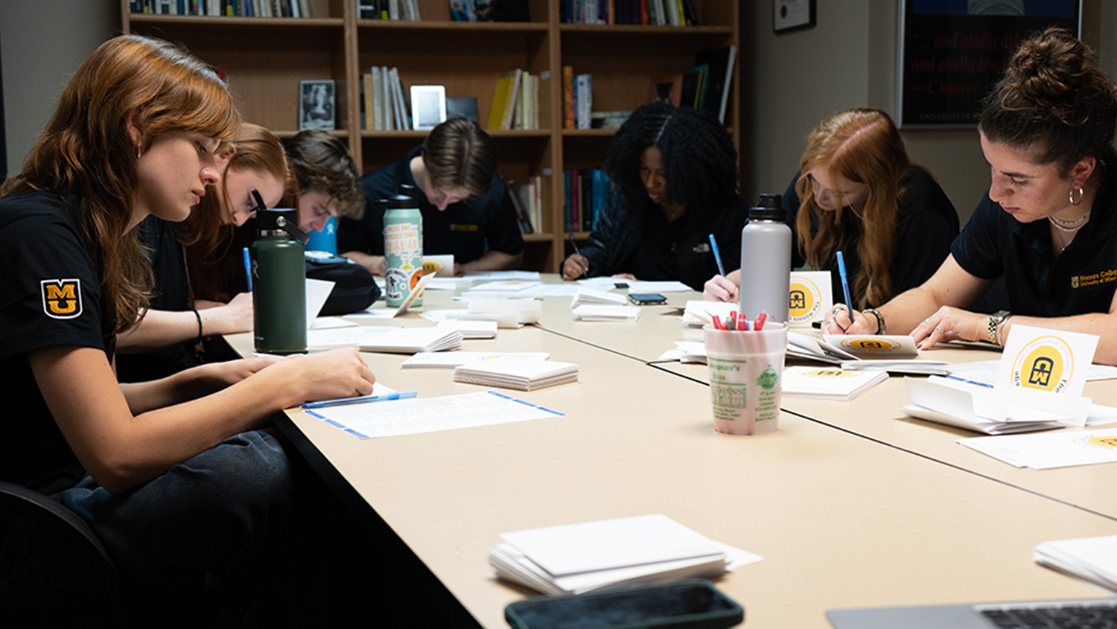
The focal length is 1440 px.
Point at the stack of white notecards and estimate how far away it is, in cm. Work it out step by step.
Location: (610, 554)
Edges: (489, 559), (759, 557)
Span in pixels = sqrt((759 - 489)^2 + (559 - 557)^2) = 270 px
True span ≈ 23.5 cm
Depth = focal length * true span / span in pixels = 1440 * 23.5 / 270 = 125.3 cm
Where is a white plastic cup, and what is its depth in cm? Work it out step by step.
Location: (746, 378)
Edges: (743, 434), (748, 331)
Span in pixels = sqrt((748 - 743)^2 + (434 - 331)^2) = 103 px
True span ≈ 11.6 cm
Depth = focal length * true span / span in pixels = 1440 * 11.6 / 103 = 162.2 cm
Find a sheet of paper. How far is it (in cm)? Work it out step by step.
Location: (430, 414)
Edges: (303, 412), (564, 414)
Span in pixels = sqrt((564 - 303)^2 + (414 - 412)^2) = 261 px
True span ≈ 32.2 cm
Depth = focal length * true span / span in pixels = 1440 * 32.2 / 261 = 177.7 cm
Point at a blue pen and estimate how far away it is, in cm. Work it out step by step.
Location: (361, 399)
Edges: (301, 407), (418, 394)
Span in pixels = sqrt((418 - 301)^2 + (407 - 394)^2) = 118 px
True span ≈ 15.2 cm
Depth = focal length * true span / span in pixels = 1440 * 15.2 / 118 = 185.5 cm
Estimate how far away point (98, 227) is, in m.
1.741
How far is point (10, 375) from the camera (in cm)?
171.3
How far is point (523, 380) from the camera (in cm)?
190.7
